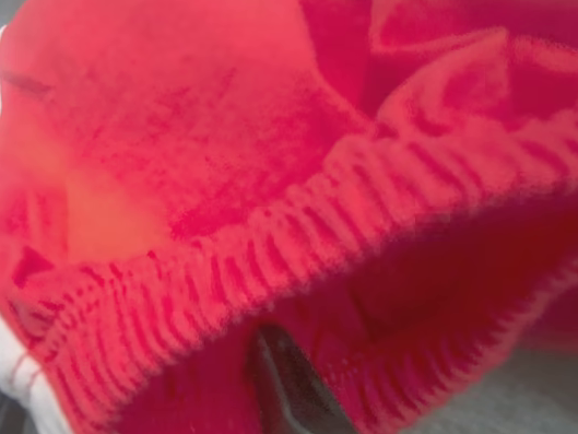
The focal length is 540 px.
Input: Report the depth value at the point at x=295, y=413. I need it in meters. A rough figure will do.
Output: 0.08 m
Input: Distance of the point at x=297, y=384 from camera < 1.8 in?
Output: nope
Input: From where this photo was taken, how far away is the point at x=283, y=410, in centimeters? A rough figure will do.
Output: 8 cm
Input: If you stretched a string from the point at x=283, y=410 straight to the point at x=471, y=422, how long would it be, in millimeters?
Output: 36 mm
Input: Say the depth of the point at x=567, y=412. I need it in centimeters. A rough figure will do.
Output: 10 cm
